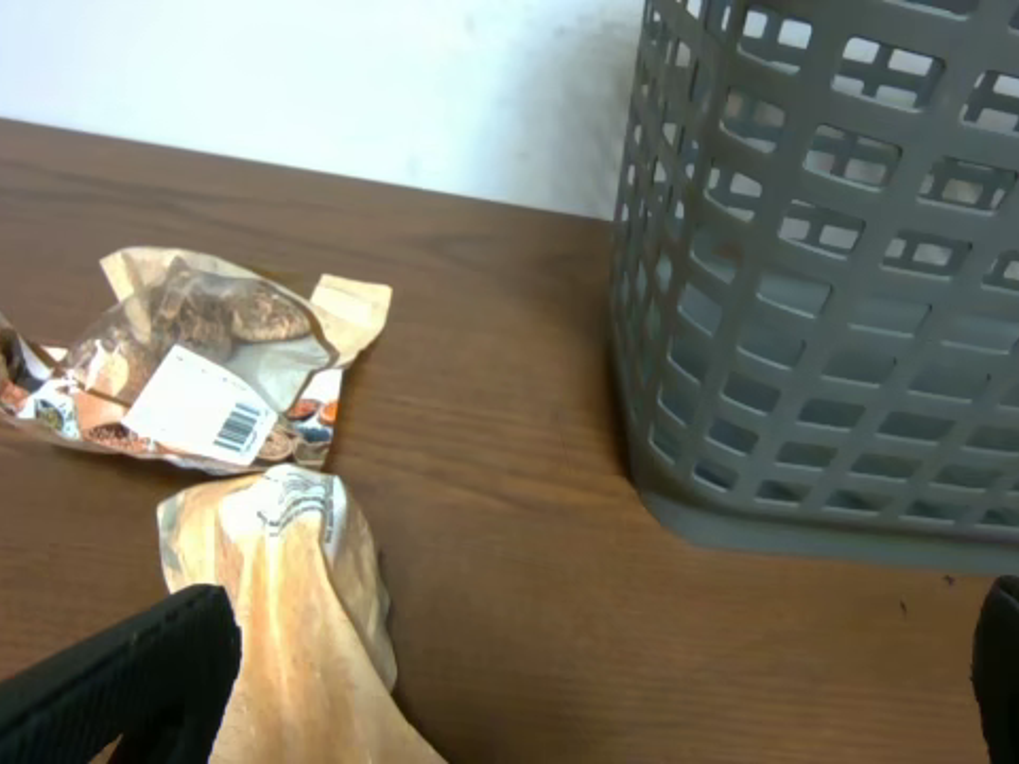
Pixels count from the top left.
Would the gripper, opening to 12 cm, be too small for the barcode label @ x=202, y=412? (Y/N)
N

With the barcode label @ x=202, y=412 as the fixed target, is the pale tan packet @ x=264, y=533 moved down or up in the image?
up

